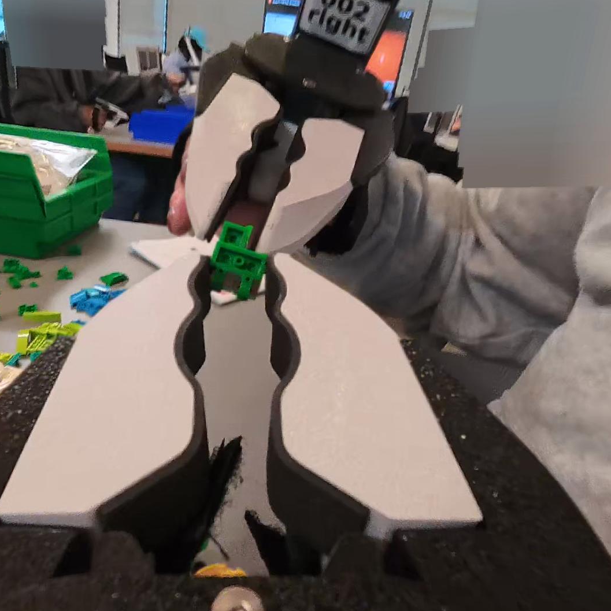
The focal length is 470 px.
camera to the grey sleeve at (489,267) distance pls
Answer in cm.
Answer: 42.5
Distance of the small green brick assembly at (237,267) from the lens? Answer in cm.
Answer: 13.5
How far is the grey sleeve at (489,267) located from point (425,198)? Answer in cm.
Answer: 8.1
